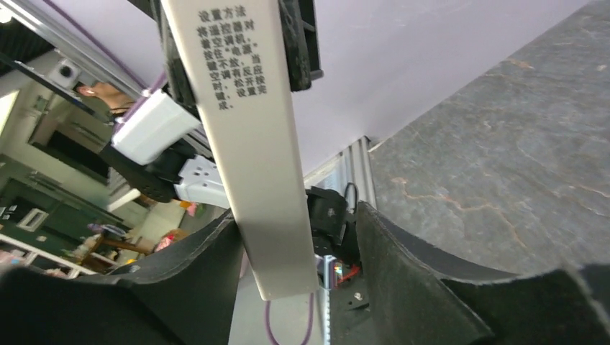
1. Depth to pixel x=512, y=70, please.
roughly 53.5 centimeters
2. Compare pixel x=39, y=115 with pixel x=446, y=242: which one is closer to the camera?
pixel x=446, y=242
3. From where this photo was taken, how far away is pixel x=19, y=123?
roughly 406.5 centimeters
